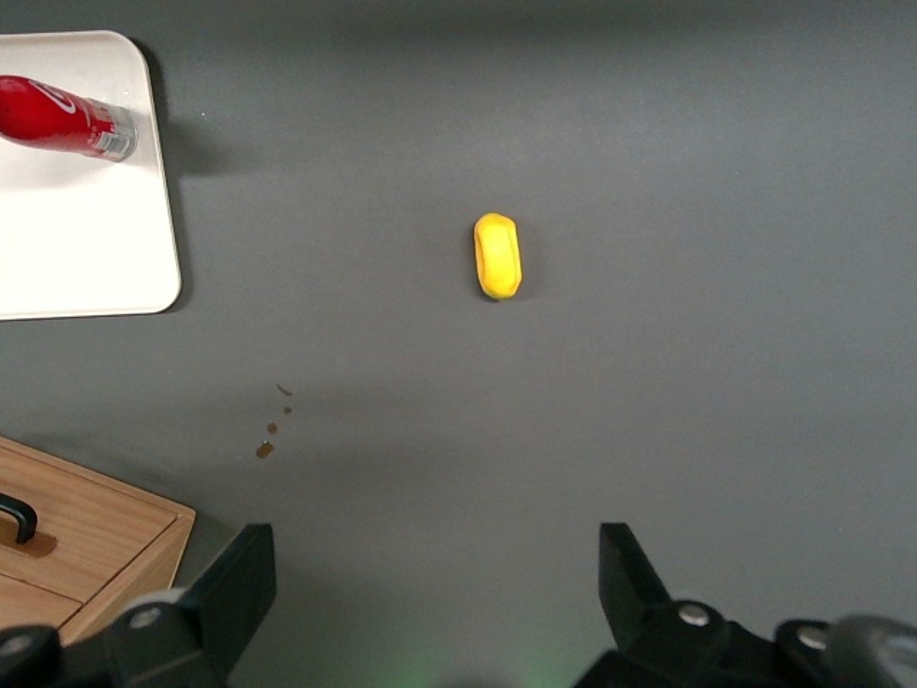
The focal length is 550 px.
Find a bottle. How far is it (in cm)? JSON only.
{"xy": [43, 115], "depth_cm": 42.9}
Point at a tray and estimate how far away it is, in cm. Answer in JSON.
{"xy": [88, 237], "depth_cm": 55.4}
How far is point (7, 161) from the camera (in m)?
0.538
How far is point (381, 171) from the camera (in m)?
0.545
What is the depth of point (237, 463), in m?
0.608
